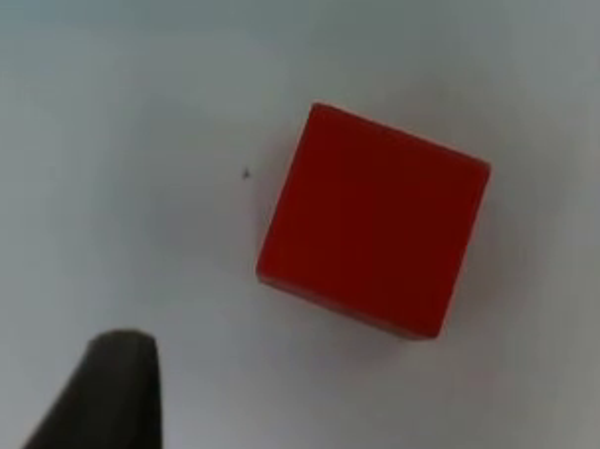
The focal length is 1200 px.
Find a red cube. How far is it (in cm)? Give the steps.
Position in the image: (369, 232)
Endpoints: (343, 312), (406, 133)
Size in pixels = √((406 − 343)² + (312 − 133)²) = 190 px
True size ≈ 4.9 cm
Depth = focal length × true size ÷ size in pixels = 1200 × 4.9 ÷ 190 = 30.9 cm
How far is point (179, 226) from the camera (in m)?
0.360
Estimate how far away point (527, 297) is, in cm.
35.1
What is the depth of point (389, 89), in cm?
36.7
